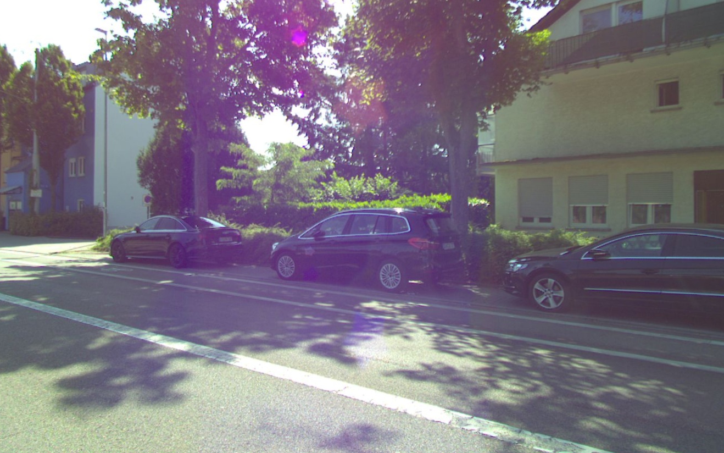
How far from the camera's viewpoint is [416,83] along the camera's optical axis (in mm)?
12827

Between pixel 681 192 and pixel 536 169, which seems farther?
pixel 536 169

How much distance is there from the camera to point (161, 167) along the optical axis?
2417 cm

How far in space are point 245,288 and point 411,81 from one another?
19.2ft

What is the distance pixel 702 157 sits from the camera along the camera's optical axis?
1681 centimetres

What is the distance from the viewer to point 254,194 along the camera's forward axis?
26.5m

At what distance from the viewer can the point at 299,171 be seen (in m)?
23.9

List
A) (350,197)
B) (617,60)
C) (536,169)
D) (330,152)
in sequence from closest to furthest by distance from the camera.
(617,60) → (536,169) → (350,197) → (330,152)

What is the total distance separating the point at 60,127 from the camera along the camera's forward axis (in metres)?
29.2

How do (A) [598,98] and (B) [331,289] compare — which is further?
(A) [598,98]

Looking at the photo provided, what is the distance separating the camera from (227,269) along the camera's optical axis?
15.0 metres

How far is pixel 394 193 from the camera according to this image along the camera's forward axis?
25602 mm

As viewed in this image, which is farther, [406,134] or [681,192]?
[406,134]

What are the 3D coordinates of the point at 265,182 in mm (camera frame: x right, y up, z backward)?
(-3865, 1685, -21398)

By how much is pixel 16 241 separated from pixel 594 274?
97.3 feet

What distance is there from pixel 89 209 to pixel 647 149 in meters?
30.0

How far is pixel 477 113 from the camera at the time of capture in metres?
12.9

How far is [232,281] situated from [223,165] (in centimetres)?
1406

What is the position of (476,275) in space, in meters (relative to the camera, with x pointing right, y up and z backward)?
(2.44, -1.02, -12.28)

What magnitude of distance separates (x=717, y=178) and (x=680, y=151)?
4.90ft

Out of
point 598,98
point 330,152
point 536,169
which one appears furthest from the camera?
point 330,152

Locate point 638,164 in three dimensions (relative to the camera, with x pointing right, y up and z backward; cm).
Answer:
(846, 191, -1794)

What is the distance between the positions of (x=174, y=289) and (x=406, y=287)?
14.6ft
